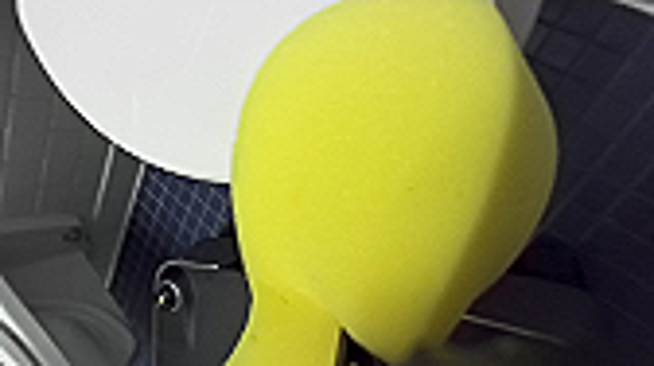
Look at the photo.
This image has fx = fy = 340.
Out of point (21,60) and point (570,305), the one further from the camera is point (21,60).
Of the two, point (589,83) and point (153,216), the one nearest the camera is point (589,83).
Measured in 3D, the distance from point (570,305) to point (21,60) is 1002 mm.
